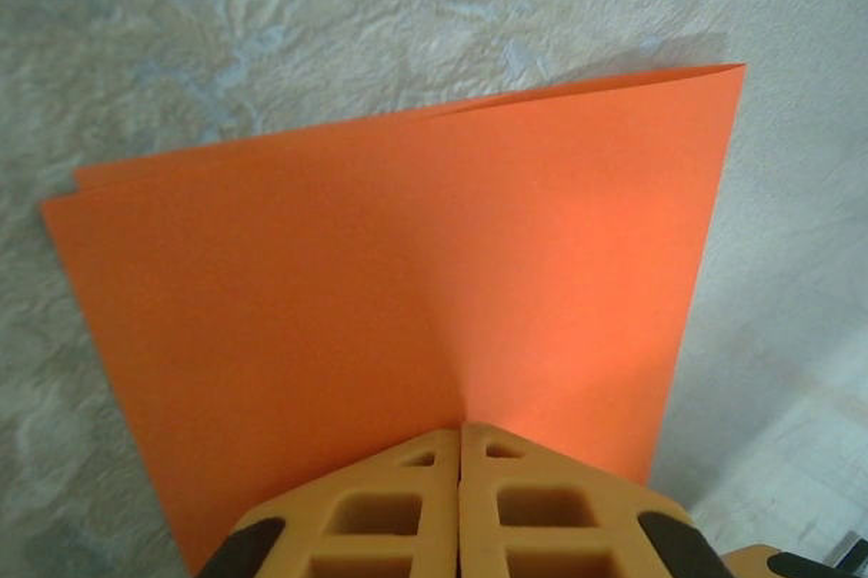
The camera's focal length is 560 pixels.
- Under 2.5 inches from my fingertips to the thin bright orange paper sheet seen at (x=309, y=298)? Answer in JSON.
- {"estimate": true}
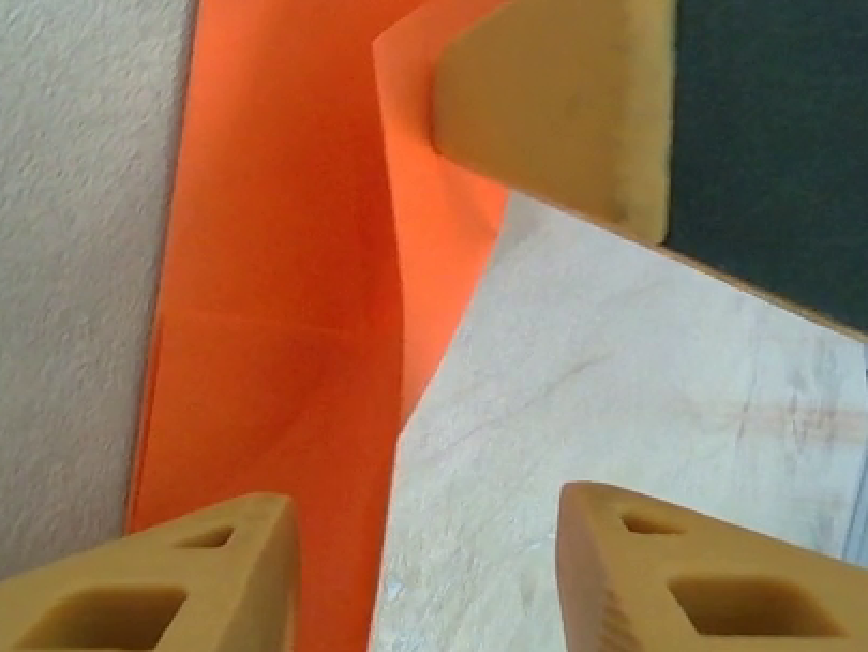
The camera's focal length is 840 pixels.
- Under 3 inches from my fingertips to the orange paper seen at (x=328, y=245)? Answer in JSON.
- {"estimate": true}
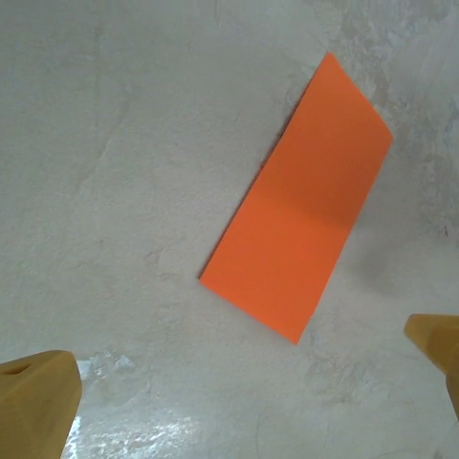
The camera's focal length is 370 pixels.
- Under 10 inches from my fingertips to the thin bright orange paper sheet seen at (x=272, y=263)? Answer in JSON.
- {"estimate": true}
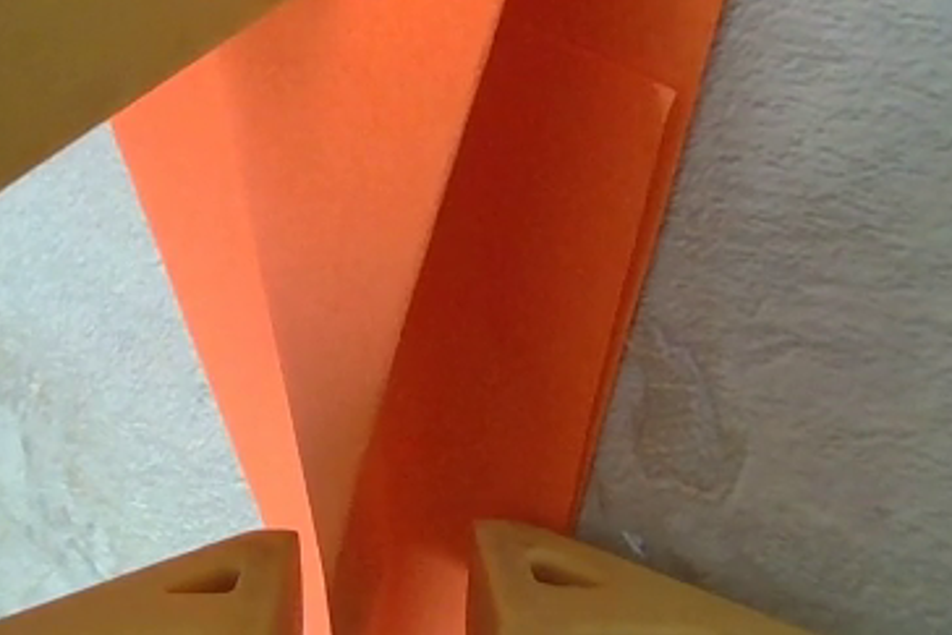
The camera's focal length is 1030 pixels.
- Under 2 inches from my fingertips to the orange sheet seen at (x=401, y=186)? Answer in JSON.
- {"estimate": true}
